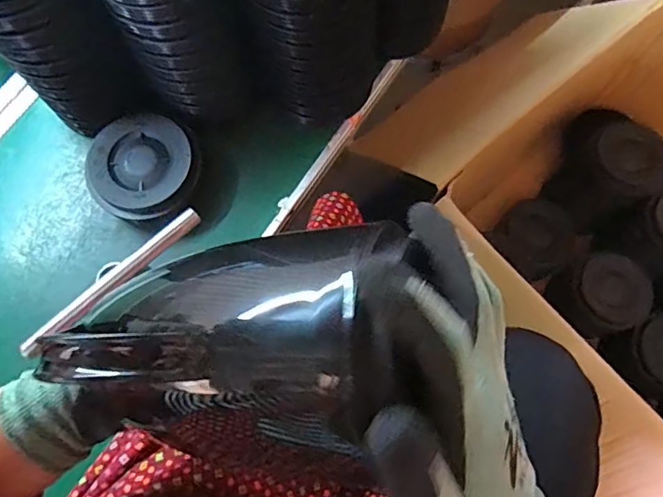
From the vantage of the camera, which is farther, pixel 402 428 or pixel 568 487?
pixel 568 487

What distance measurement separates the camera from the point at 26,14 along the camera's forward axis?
1.441 feet

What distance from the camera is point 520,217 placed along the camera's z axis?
929mm

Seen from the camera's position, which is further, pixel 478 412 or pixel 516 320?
pixel 516 320

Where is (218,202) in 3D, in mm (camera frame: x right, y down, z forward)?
(-129, -53, 595)

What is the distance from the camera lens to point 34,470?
0.329m

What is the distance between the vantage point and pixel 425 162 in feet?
2.158

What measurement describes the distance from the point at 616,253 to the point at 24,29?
86.7cm

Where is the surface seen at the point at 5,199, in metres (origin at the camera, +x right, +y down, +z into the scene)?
(-0.371, -0.056, 0.591)

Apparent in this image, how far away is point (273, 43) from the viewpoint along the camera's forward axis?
510mm

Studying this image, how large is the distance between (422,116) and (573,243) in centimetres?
36.6

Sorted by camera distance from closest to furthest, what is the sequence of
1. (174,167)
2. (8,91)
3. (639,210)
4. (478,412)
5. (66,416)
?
1. (478,412)
2. (66,416)
3. (174,167)
4. (8,91)
5. (639,210)

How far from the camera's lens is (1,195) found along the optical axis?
593 mm

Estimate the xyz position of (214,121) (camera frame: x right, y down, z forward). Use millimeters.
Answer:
(-126, -137, 563)

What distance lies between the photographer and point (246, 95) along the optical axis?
550mm

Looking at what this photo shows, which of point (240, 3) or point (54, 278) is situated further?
point (54, 278)

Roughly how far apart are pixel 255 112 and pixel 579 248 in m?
0.620

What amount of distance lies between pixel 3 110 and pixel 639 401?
792 mm

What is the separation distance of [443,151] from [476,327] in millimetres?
455

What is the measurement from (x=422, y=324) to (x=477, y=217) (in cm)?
85.3

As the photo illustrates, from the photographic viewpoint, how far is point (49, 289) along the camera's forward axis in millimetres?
566

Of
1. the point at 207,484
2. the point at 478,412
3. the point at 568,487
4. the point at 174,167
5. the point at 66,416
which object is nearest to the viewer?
the point at 478,412

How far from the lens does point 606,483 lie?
61.9cm
